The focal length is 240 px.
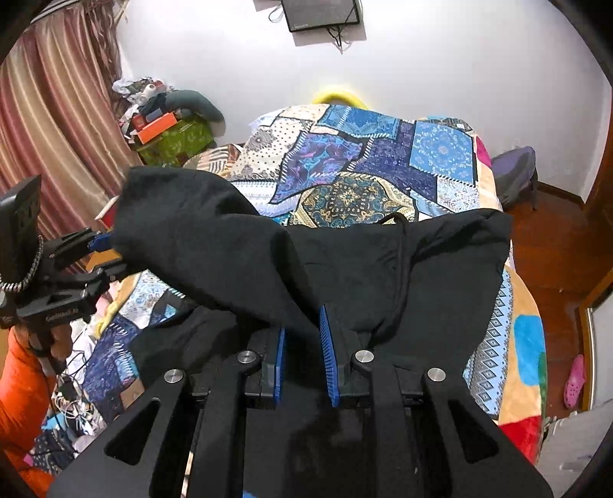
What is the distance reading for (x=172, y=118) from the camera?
1.155m

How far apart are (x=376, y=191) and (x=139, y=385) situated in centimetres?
50.9

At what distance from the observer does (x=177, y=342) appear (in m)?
0.326

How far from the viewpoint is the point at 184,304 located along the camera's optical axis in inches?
15.83

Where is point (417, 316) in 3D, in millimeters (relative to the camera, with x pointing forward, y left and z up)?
(231, -130, -70)

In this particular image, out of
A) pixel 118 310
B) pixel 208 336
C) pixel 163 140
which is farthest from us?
pixel 163 140

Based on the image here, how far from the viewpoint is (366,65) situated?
0.957 metres

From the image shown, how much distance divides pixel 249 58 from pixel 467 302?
1602 mm

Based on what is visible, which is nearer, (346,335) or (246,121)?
(346,335)

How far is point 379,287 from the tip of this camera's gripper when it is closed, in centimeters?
12.3

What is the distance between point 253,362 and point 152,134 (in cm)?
159.7

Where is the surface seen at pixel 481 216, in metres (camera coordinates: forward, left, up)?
(0.232, -0.232, 0.047)

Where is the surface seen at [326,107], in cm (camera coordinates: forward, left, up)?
(68.6, -9.3, 49.3)

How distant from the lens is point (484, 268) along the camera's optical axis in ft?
0.789

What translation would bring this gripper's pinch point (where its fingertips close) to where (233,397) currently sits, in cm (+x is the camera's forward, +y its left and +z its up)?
(-7.1, 2.0, -0.6)

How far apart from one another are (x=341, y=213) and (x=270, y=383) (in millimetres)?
345

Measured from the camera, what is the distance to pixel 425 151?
0.540m

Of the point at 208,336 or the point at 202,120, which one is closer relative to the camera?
the point at 208,336

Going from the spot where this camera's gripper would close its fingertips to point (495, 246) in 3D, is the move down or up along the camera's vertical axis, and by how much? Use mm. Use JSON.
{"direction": "up", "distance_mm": 45}

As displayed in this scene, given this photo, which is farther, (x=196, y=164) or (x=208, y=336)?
(x=196, y=164)

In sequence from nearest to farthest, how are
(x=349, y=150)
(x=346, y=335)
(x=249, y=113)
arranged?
(x=346, y=335) → (x=349, y=150) → (x=249, y=113)

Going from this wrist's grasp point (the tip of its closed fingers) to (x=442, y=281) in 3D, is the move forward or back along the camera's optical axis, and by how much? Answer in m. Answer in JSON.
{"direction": "forward", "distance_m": 0.117}

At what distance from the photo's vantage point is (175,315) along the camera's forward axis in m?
0.373

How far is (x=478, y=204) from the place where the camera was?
0.443 m

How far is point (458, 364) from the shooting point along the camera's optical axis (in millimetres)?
179

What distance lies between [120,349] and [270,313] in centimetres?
45.4

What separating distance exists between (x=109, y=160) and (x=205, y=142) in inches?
30.04
